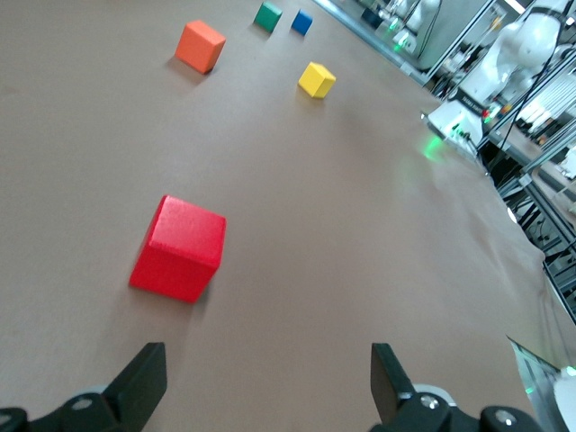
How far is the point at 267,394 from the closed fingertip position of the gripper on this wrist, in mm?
98

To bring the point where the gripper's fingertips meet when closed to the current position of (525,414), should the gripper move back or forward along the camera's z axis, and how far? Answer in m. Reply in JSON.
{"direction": "back", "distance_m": 0.068}

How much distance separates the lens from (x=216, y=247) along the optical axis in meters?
0.242

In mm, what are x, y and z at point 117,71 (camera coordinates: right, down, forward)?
(-204, -175, 407)

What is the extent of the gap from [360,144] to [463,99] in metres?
0.692

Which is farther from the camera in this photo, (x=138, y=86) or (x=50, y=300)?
(x=138, y=86)

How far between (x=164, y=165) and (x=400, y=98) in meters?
1.125

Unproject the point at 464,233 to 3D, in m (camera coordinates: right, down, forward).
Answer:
(0.339, 0.027, 0.677)

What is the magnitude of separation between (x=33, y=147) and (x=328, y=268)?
286 millimetres

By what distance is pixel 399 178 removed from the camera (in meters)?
0.683

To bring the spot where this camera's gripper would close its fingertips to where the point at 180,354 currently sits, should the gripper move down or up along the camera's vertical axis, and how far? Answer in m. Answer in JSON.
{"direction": "down", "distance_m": 0.026}

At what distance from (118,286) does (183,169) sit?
152mm

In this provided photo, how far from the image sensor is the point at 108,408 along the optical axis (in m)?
0.104

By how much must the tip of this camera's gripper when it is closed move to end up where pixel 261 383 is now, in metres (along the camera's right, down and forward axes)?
(-0.010, 0.053, 0.081)

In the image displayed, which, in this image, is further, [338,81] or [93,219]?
[338,81]

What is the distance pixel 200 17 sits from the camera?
2.259 feet

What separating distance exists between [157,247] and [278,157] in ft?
0.938

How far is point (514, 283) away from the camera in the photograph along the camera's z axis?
2.115 feet

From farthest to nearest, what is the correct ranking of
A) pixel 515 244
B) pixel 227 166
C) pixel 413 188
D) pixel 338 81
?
pixel 338 81 > pixel 515 244 > pixel 413 188 > pixel 227 166

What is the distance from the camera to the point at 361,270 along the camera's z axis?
40.4 cm

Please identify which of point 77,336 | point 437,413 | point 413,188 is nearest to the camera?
point 437,413

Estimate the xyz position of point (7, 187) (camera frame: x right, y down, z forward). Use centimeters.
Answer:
(-19.7, -2.2, 24.1)

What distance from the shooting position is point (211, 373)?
0.231 m

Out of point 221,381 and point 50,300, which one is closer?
point 50,300

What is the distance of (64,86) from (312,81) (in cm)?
48.7

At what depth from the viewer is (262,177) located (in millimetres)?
422

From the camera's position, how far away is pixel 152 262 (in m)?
0.227
